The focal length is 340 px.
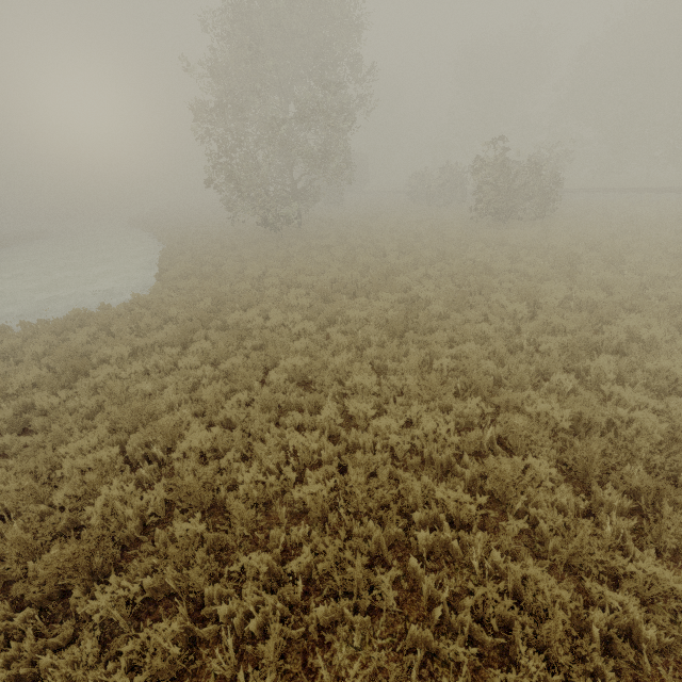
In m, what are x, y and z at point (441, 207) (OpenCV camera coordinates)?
(8.62, -11.45, 29.19)

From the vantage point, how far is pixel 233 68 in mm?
18297

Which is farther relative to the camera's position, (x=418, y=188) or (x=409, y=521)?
(x=418, y=188)

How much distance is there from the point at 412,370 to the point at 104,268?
24.0 metres

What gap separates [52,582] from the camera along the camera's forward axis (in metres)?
3.86

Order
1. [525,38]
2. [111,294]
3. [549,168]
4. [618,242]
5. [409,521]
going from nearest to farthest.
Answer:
[409,521], [618,242], [111,294], [549,168], [525,38]

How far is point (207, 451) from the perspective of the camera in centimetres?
604

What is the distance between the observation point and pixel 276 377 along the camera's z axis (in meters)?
7.41

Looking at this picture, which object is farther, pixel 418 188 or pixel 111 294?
pixel 418 188

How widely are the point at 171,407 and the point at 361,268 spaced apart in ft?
31.7

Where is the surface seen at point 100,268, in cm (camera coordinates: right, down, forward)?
(-1627, -494, 2309)

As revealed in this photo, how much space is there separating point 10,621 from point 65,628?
0.57 meters

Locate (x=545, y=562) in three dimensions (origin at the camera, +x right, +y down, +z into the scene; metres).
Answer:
(2.32, 2.51, 3.87)

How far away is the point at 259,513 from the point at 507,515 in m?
3.47

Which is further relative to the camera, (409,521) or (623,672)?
(409,521)

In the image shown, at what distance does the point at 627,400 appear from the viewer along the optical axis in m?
5.78

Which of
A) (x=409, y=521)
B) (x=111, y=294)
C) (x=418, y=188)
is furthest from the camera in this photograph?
(x=418, y=188)

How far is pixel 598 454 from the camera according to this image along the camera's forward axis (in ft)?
15.4

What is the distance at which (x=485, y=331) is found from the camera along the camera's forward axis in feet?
27.6

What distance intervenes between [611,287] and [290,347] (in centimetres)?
963

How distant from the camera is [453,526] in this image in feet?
14.9

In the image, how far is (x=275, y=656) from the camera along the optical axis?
3.36 meters
